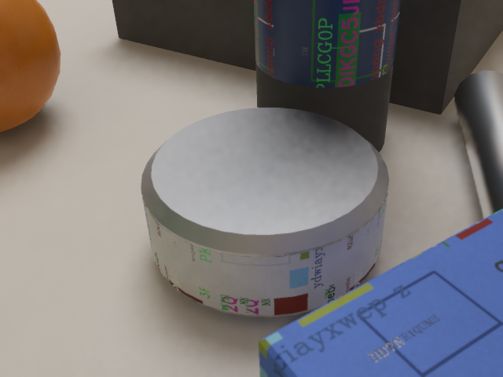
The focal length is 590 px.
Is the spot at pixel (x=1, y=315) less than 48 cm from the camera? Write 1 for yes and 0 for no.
1

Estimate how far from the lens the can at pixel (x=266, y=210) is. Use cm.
About 18.0 cm from the camera.

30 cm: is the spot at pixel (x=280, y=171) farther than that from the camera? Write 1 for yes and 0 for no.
0

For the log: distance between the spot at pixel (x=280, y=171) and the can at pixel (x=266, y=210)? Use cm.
I'd say 2.1 cm.

